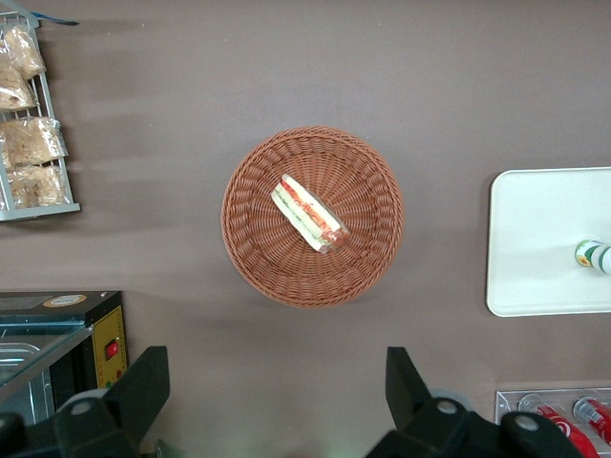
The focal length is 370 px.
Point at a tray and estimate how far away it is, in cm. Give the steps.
Location: (544, 210)
Edges: (548, 169), (548, 314)
Apparent size = 314 - 169 = 145 px
Real size ≈ 26.0 cm
Depth = focal length × real size / apparent size = 370 × 26.0 / 145 = 66.3 cm
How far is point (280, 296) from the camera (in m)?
0.587
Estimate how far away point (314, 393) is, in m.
0.678
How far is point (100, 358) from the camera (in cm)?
58.4
